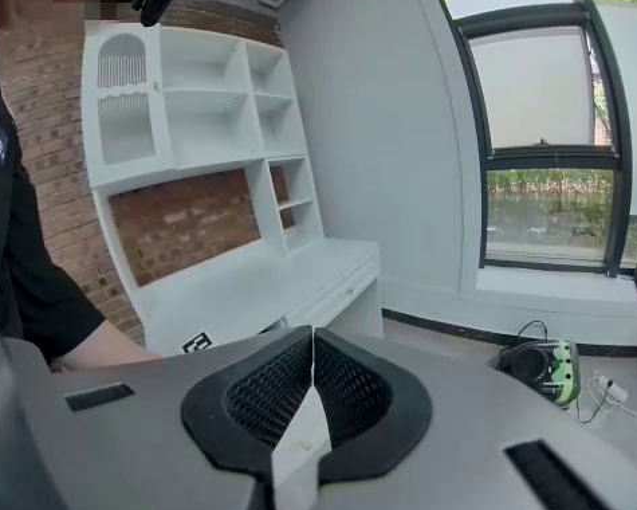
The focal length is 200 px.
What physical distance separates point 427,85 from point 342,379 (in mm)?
1198

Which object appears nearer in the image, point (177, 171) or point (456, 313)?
point (177, 171)

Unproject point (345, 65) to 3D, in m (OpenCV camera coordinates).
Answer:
(0.167, -1.111, 0.888)

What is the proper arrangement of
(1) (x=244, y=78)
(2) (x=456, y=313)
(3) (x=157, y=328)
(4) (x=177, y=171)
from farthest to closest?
(2) (x=456, y=313) → (1) (x=244, y=78) → (4) (x=177, y=171) → (3) (x=157, y=328)

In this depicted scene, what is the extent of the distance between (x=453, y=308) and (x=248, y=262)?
1209mm

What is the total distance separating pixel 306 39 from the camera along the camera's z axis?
3.026 feet

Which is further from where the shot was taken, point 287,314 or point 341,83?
point 341,83

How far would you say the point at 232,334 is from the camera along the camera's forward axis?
1.742 ft

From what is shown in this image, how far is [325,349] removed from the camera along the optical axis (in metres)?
0.097

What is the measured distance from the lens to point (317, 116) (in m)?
1.154

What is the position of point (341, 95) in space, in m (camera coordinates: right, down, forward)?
(0.143, -0.951, 0.996)

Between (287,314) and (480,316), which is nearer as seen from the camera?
(287,314)

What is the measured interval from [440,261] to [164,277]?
1458mm

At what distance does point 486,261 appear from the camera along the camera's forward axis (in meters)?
1.106

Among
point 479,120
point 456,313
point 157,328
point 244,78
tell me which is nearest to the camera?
point 157,328

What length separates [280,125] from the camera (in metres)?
0.995

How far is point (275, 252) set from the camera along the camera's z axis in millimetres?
1054

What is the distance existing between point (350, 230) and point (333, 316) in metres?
0.742

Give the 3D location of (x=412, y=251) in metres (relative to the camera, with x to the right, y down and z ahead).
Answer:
(0.559, -0.011, 1.153)

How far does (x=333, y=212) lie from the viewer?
4.586 ft

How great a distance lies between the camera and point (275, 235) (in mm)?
1020

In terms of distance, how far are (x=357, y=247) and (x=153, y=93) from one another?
3.519 feet

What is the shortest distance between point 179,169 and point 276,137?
0.636m
